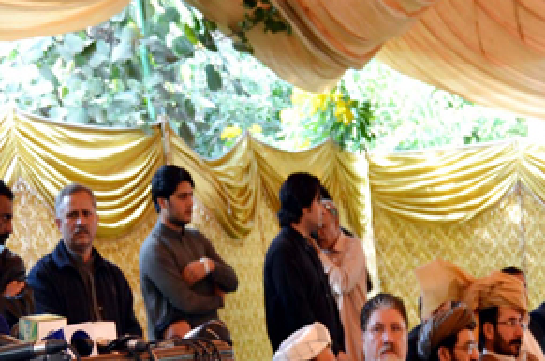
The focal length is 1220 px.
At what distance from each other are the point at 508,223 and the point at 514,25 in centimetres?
496

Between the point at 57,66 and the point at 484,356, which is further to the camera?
the point at 57,66

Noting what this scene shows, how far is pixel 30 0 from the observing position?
375 centimetres

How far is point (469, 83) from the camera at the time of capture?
24.0 feet

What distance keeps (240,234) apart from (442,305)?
3258mm

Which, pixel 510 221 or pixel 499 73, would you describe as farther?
pixel 510 221

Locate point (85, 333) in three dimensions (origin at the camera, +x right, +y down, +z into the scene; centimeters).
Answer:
(-25, 21, 163)

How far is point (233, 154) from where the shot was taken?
850cm

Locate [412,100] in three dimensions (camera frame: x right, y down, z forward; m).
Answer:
(1.86, -1.06, 16.30)

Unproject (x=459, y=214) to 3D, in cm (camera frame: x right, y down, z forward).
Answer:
(176, 32, 1153)

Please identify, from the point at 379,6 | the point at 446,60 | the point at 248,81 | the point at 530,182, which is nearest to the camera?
the point at 379,6

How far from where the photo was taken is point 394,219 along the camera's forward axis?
11.4 meters

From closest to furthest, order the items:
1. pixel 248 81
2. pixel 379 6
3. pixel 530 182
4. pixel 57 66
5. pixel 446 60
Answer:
1. pixel 379 6
2. pixel 446 60
3. pixel 57 66
4. pixel 530 182
5. pixel 248 81

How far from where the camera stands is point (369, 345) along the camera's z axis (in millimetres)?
4800

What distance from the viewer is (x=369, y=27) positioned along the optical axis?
5.72 m

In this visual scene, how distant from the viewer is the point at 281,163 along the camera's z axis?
30.0 feet

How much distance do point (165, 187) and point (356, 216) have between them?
519 centimetres

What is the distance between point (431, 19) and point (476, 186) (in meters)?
5.01

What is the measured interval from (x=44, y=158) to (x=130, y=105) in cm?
127

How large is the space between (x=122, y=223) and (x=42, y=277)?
2196mm

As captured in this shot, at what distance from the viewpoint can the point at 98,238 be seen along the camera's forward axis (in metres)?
7.03

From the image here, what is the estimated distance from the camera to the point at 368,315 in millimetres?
4905

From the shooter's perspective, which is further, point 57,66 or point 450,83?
point 57,66
